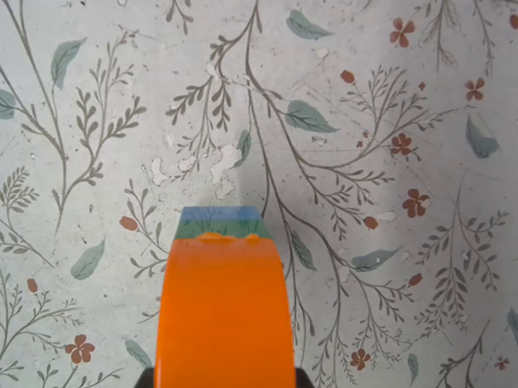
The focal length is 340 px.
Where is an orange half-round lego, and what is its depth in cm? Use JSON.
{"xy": [225, 353], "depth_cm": 7.6}
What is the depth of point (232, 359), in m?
0.076
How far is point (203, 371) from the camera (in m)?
0.075
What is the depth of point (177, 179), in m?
0.201
